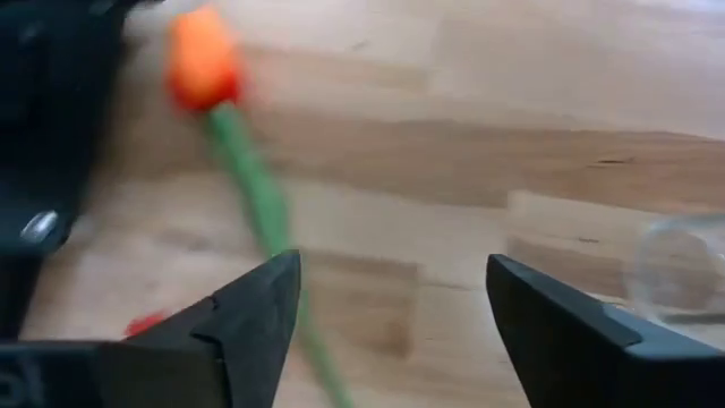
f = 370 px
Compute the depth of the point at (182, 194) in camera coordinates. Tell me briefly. 17.9 centimetres or so.
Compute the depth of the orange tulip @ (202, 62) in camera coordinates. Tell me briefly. 16.5 centimetres or so.
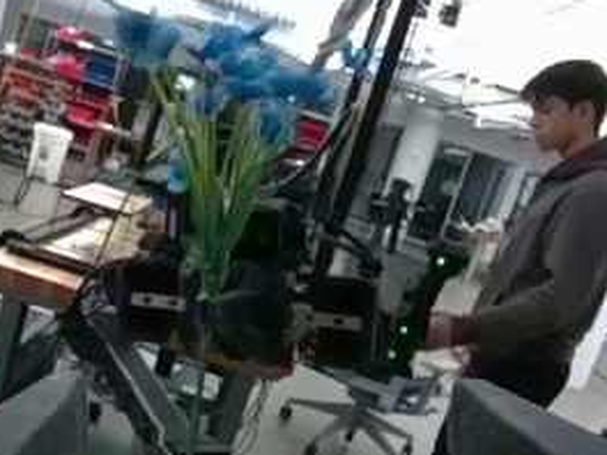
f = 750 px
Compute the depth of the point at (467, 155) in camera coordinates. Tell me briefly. 514.5 centimetres or so.
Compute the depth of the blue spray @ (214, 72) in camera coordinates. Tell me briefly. 51.6 centimetres or so.
